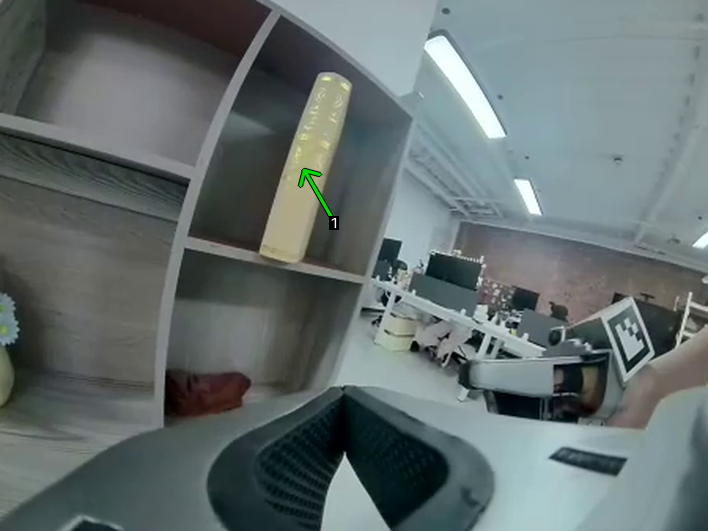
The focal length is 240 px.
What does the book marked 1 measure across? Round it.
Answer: 2 inches
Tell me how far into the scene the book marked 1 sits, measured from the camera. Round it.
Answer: 9 inches
